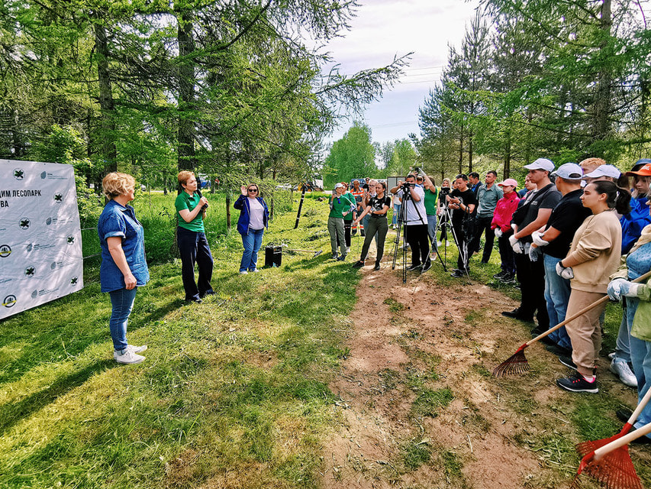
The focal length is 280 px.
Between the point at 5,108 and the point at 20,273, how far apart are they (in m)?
7.86

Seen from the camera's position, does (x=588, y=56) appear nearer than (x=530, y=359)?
No

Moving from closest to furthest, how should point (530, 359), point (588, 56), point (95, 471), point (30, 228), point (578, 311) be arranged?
point (95, 471) → point (578, 311) → point (530, 359) → point (30, 228) → point (588, 56)

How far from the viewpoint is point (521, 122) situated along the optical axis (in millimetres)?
8423

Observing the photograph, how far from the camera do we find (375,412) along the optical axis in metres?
2.89

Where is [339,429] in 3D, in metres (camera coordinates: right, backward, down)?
(0.12, -2.66, 1.73)

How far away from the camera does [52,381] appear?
3.07m

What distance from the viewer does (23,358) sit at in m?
3.45

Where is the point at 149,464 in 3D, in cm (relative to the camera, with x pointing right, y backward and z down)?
(-142, -219, 177)

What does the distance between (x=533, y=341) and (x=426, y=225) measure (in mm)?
3963

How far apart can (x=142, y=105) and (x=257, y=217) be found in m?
3.31

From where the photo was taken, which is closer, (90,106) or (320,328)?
(320,328)

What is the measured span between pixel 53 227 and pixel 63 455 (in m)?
4.39

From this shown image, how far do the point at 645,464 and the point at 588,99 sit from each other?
1143 cm

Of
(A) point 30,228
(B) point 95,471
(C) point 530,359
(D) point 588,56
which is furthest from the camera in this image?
(D) point 588,56

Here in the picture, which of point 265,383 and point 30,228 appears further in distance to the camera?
point 30,228

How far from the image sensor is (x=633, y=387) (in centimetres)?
322

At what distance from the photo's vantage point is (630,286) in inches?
95.3

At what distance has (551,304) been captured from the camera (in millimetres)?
3920

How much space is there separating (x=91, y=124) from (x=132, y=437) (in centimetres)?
736

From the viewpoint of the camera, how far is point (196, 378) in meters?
3.24

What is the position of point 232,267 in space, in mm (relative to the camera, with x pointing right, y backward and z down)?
(-2514, -7388, 619)

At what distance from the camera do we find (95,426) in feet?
8.22
